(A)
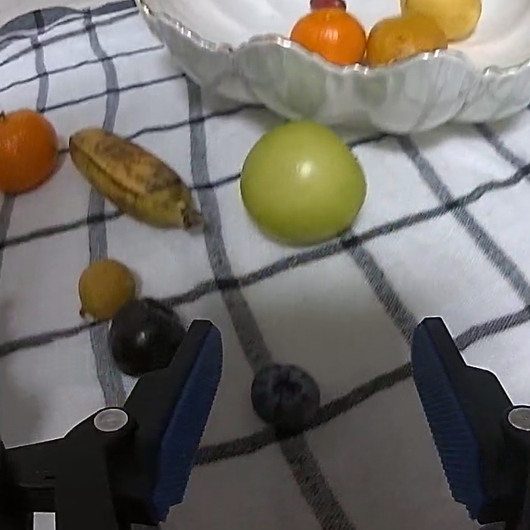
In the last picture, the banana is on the left.
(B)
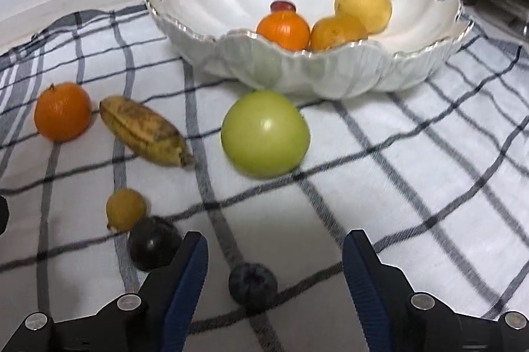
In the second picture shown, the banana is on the left.
